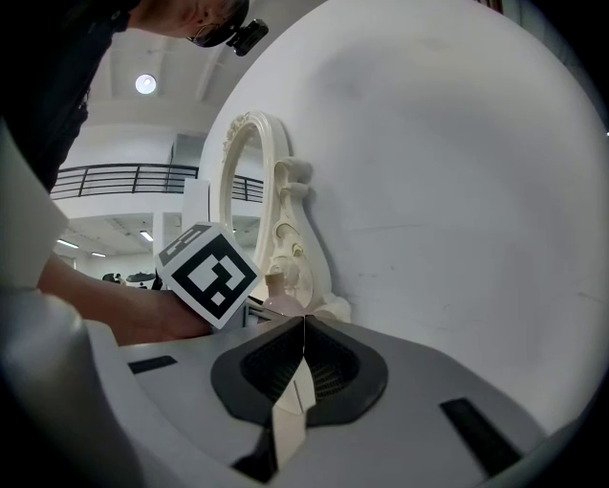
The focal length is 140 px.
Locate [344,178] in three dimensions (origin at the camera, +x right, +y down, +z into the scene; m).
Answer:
(0.069, -0.113, 0.232)

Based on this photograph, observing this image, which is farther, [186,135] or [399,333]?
[186,135]

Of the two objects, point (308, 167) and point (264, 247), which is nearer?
point (308, 167)

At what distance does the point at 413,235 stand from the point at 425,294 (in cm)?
7.9

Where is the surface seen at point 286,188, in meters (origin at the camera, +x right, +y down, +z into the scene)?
(-0.035, -0.107, 0.265)

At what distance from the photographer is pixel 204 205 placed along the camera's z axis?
1.193 metres

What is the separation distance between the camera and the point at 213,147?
4.119ft

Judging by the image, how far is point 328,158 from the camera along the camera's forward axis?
253mm

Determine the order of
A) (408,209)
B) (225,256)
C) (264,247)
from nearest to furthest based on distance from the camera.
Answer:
1. (225,256)
2. (408,209)
3. (264,247)

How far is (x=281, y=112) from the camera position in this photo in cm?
35.4

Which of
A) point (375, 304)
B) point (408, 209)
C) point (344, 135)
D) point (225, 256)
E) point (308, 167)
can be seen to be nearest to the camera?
point (225, 256)

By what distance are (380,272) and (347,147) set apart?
0.215 meters

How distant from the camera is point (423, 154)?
0.142 m

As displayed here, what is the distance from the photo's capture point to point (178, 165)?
2553 mm

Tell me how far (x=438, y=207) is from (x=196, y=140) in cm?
522.2

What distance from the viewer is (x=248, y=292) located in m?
0.119

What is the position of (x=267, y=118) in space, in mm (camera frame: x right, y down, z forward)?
(-105, -354, 327)

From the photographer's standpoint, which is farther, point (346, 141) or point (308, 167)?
point (308, 167)

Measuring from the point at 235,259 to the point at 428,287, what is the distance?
22.5 cm

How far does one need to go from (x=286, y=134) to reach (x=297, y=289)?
392 millimetres

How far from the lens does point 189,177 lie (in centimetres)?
274.2

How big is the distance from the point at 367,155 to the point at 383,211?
0.096m

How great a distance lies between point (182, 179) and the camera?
2.617 m
